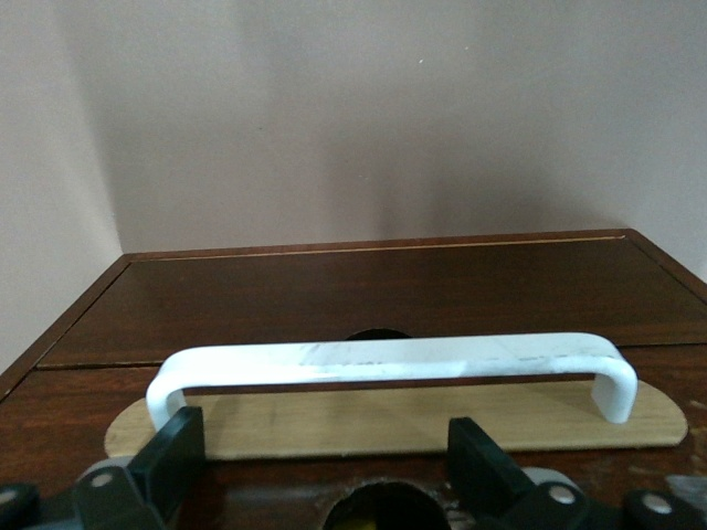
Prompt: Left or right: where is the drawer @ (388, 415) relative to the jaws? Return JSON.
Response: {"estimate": "right"}

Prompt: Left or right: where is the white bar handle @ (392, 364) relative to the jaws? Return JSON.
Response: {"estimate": "right"}

